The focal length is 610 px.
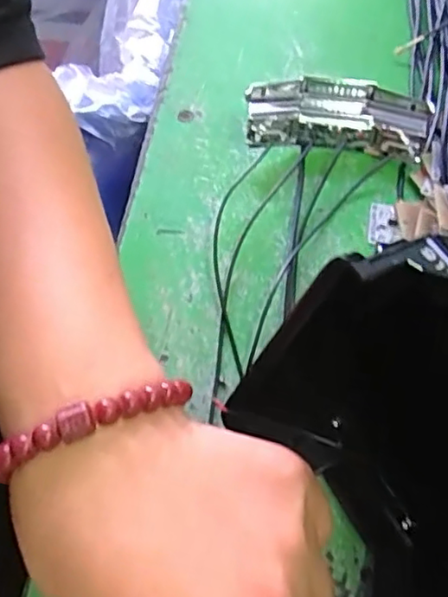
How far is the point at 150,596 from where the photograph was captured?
172mm

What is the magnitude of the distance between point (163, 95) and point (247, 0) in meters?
0.106

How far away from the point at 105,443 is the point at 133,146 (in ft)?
0.791

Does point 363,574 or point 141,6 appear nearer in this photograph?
point 363,574

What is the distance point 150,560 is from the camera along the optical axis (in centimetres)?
17.4

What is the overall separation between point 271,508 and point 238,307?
0.406 feet

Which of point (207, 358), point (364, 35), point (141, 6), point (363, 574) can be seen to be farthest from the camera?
point (141, 6)

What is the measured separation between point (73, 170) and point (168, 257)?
7.7 cm

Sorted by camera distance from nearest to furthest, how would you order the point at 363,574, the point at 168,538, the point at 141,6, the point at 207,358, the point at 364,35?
the point at 168,538, the point at 363,574, the point at 207,358, the point at 364,35, the point at 141,6

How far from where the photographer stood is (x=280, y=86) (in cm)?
32.4

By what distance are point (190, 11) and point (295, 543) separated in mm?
332

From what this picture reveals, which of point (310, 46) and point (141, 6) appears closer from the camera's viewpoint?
point (310, 46)

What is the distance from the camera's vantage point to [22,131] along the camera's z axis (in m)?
0.245

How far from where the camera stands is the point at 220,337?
289 millimetres

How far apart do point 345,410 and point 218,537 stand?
91mm

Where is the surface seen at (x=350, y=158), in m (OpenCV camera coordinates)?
(0.070, -0.078, 0.330)

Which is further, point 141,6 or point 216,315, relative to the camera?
point 141,6

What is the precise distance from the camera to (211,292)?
0.301 m

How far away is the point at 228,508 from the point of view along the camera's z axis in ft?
0.609

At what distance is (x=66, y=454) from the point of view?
0.185 metres

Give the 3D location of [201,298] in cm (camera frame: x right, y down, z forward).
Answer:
(-1.1, -0.1, 30.0)

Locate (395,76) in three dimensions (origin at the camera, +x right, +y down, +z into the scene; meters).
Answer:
(0.108, -0.140, 0.369)

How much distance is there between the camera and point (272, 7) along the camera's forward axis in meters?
0.393
